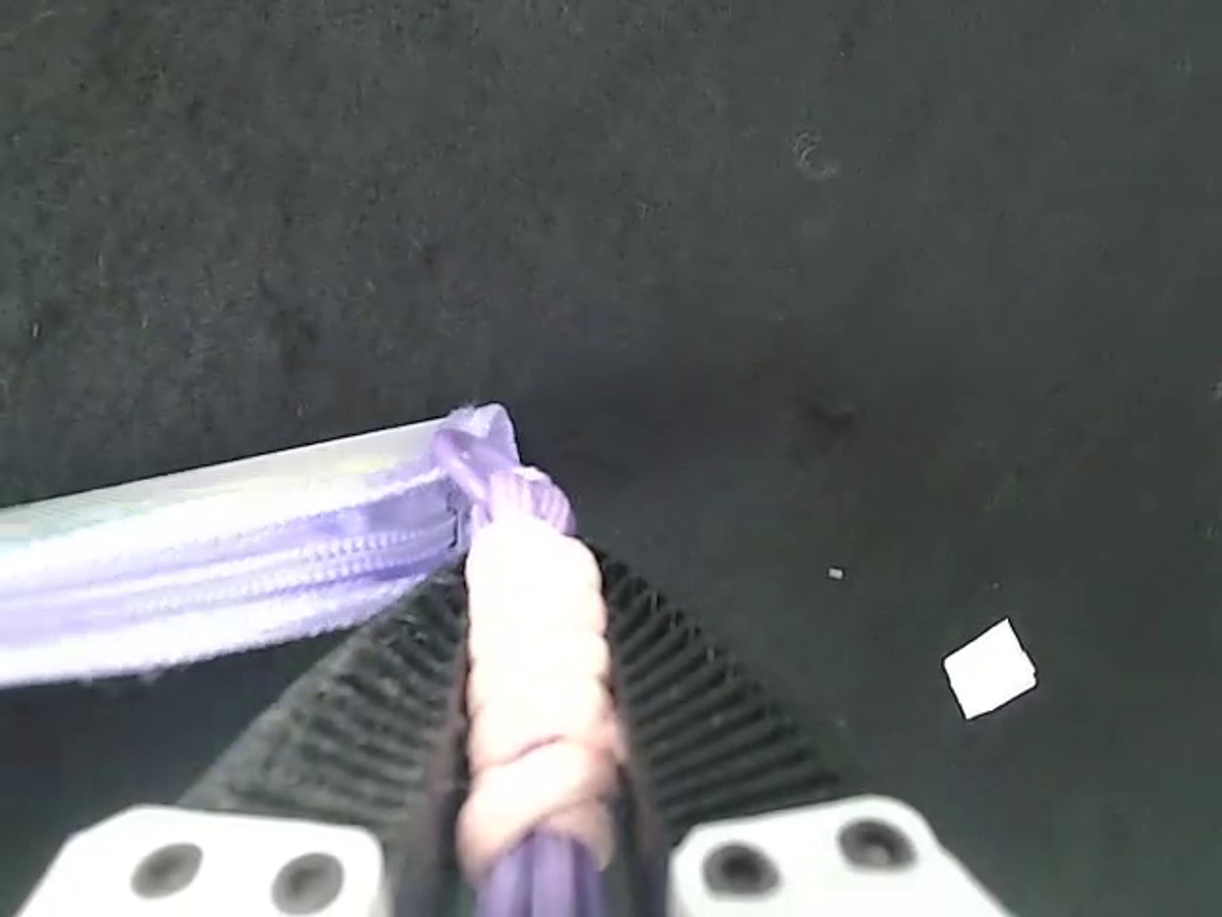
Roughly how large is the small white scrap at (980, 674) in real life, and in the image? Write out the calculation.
Actual size: about 2.5 cm
Edges: (952, 691), (1024, 651)
Apparent size = sqrt((1024 - 952)^2 + (691 - 651)^2) = 82 px
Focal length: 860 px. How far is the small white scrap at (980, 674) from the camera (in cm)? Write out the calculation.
Depth = focal length * actual size / apparent size = 860 * 2.5 / 82 = 26.2 cm
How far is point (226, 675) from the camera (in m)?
0.24
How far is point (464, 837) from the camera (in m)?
0.10
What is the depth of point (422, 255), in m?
0.23
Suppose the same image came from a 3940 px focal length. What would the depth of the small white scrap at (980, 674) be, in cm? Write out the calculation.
Depth = focal length * actual size / apparent size = 3940 * 2.5 / 82 = 120.1 cm
